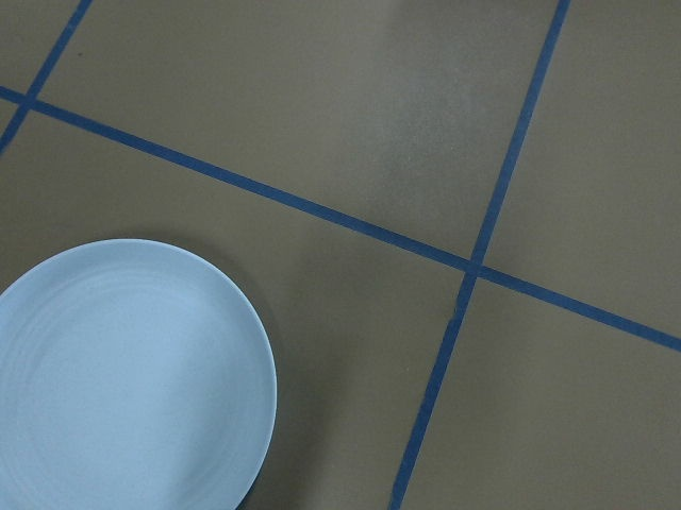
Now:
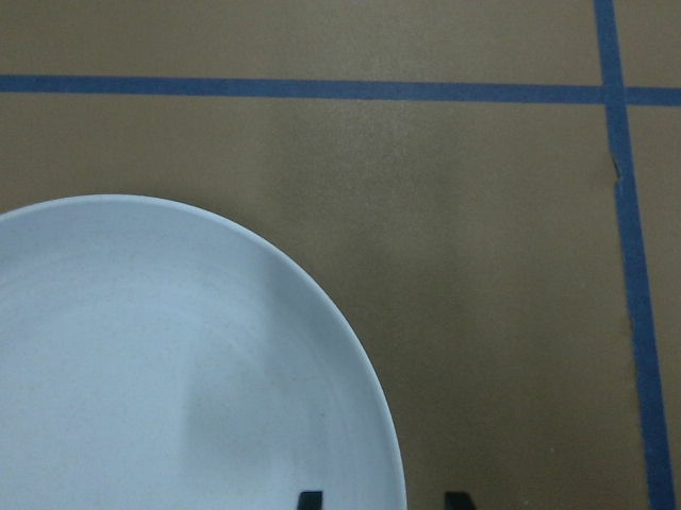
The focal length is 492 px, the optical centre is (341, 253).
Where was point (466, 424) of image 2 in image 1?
[318, 419]
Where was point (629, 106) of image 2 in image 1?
[478, 278]
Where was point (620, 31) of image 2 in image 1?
[496, 229]
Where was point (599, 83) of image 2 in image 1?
[468, 258]
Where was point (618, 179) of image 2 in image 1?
[453, 318]
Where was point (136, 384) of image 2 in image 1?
[160, 344]
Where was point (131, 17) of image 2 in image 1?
[216, 123]
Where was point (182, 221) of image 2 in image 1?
[208, 270]
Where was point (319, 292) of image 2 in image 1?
[265, 332]
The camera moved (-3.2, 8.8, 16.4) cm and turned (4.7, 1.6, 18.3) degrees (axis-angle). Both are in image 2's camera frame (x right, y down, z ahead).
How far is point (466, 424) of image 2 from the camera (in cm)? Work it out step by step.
Match in image 1: (318, 419)
Lens distortion: small
Without the rotation = (318, 419) rotated by (-4.7, -1.6, -18.3) degrees = (365, 466)
Disparity in x = 365 − 466 = -101 px
Pixels from centre = 365 − 341 = 24 px
Depth = (focal length × move right − pixels from centre × move ahead) ÷ disparity = (492 × (-3.2) − 24 × 16.4) ÷ (-101) = (-1574.4 − 393.6) ÷ (-101) = -1968 ÷ (-101) = 19.5 cm
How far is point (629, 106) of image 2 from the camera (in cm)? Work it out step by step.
Match in image 1: (478, 278)
Lens distortion: small
Without the rotation = (478, 278) rotated by (-4.7, -1.6, -18.3) degrees = (471, 276)
Disparity in y = 276 − 106 = 170 px
Pixels from centre = 276 − 253 = 23 px
Depth = (focal length × move down − pixels from centre × move ahead) ÷ disparity = (492 × 8.8 − 23 × 16.4) ÷ 170 = (4329.6 − 377.2) ÷ 170 = 3952.4 ÷ 170 = 23.2 cm
